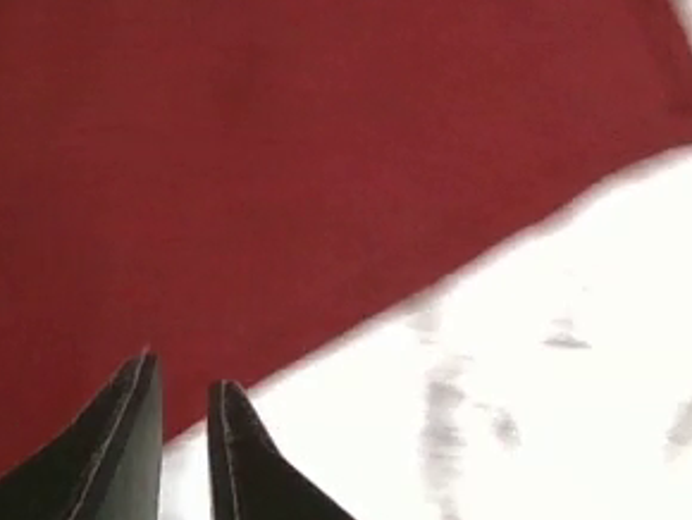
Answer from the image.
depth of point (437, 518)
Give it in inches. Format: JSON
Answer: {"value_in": 9.3}
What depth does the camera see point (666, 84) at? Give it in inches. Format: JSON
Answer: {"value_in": 9.3}
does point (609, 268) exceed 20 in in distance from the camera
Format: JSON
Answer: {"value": false}
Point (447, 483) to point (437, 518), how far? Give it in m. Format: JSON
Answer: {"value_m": 0.009}
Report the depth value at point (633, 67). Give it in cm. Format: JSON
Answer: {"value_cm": 23.2}
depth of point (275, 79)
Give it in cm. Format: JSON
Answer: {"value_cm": 19.7}
